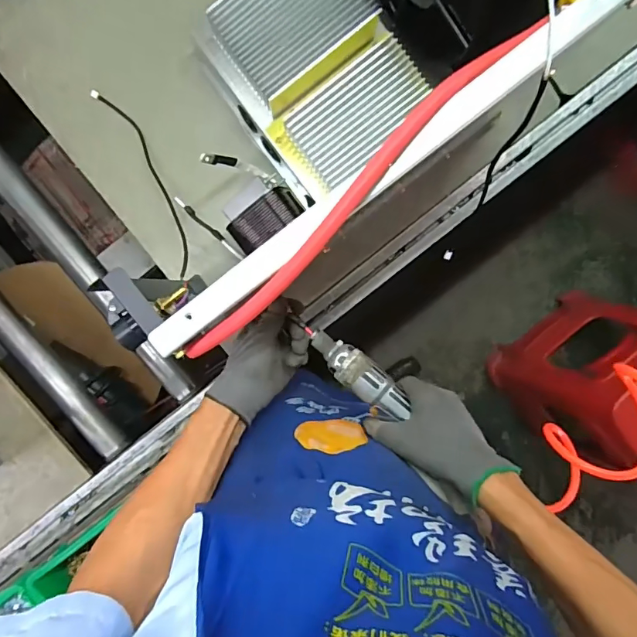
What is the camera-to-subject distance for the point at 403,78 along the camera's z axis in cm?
55.2

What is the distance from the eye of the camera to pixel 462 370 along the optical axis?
4.765 feet

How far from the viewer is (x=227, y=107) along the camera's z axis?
66.0 cm

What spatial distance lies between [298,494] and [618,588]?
0.860ft

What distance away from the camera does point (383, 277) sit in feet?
2.236

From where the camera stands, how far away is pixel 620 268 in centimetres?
139.1

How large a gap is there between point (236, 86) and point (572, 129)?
47.4 centimetres

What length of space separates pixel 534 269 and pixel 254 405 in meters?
1.172

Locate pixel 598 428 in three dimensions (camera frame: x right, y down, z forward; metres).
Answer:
(0.628, 0.248, 1.039)

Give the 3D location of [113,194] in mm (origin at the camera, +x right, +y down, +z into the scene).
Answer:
(-295, -178, 657)

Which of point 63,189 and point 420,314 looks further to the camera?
point 420,314

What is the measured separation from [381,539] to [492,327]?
1.218 meters

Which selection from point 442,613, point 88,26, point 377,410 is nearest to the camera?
point 442,613

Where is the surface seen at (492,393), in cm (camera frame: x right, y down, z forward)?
(53.0, 22.9, 140.6)

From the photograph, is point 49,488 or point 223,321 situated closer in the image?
point 223,321

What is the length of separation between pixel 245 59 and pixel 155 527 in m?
0.507

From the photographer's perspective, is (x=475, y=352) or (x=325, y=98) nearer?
(x=325, y=98)

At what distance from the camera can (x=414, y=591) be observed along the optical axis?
27.4 cm

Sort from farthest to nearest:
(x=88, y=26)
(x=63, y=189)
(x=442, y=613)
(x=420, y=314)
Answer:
(x=420, y=314) → (x=63, y=189) → (x=88, y=26) → (x=442, y=613)

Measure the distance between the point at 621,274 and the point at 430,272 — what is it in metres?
0.565

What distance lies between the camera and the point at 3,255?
96.7 centimetres

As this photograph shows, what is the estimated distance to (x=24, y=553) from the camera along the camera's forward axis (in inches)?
27.29

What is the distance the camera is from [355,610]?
25.3 cm
